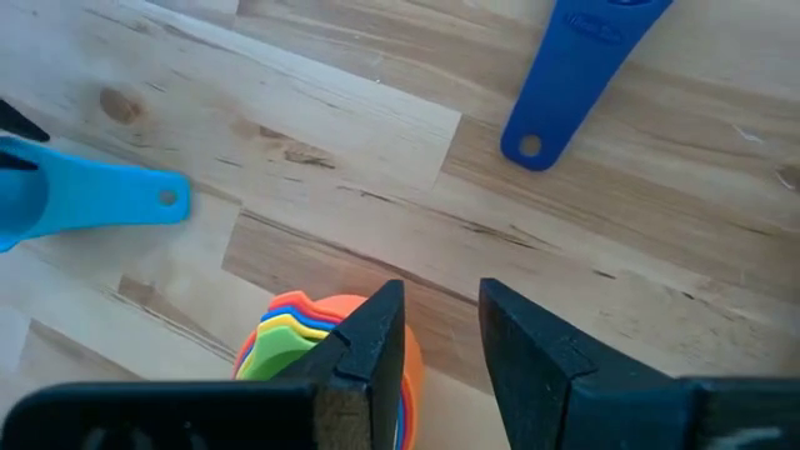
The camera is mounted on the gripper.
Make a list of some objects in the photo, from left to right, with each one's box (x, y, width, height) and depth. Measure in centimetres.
1. blue measuring spoon: [0, 136, 190, 116]; 22.9 cm
2. blue measuring spoon: [501, 0, 171, 171]; 17.9 cm

